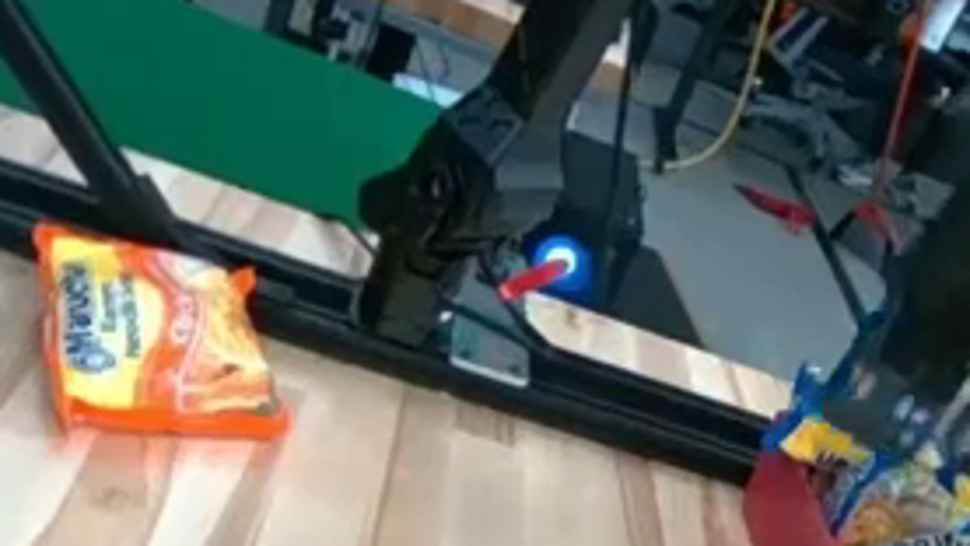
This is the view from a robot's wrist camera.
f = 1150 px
To fit around the red-and-yellow Maruchan packet @ [159, 369], the fingers should spread 10.1 cm.
